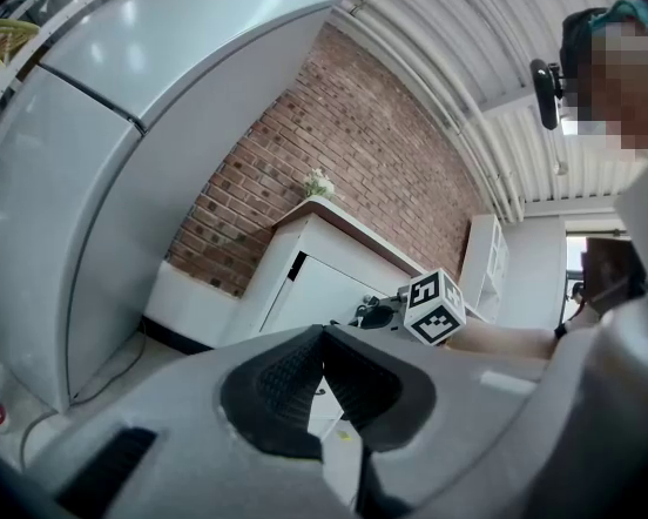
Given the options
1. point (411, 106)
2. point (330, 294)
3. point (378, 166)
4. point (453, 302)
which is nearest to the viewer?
point (453, 302)

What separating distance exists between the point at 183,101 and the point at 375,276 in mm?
557

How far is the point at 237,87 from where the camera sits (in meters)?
0.33

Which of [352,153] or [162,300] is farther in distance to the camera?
[352,153]

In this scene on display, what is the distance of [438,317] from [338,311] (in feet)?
0.70

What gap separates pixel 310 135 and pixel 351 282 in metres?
0.89

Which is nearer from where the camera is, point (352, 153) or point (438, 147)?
point (352, 153)

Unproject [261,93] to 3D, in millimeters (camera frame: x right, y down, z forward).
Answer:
(-246, -635, 489)

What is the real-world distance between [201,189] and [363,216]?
2.880ft

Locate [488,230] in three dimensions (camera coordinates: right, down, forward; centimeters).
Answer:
(171.0, -25.3, 142.7)

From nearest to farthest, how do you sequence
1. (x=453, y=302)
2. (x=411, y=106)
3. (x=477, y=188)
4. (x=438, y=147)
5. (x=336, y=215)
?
(x=453, y=302) < (x=336, y=215) < (x=411, y=106) < (x=438, y=147) < (x=477, y=188)

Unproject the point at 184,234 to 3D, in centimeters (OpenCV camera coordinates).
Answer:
(-62.9, -10.0, 67.4)

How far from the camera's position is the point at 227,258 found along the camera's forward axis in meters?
0.77

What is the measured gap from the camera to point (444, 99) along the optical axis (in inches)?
41.93

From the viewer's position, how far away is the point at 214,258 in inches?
29.27

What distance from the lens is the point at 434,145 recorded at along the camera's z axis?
1347mm

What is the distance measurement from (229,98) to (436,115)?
2.08 metres

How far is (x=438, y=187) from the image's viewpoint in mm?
1389

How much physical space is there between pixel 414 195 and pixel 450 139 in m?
1.13

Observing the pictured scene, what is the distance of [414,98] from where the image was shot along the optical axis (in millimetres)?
1208

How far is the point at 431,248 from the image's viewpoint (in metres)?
1.40

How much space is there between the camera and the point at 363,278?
404mm

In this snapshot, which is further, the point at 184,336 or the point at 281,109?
the point at 281,109
